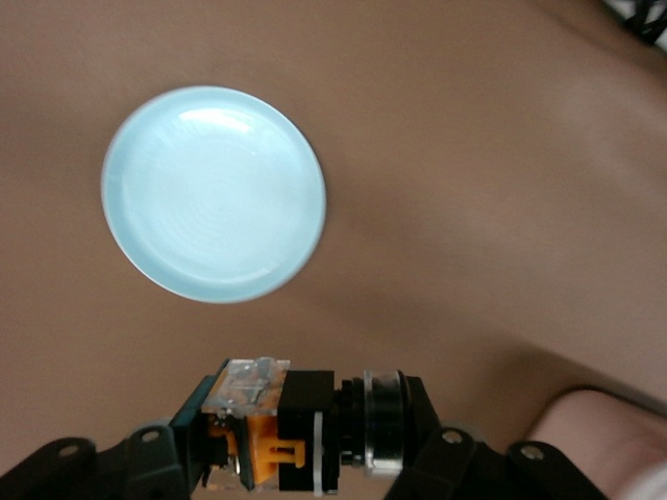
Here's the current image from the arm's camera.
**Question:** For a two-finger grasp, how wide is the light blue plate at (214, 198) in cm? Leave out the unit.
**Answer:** 18.3

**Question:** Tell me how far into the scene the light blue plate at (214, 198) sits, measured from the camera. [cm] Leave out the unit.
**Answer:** 35.2

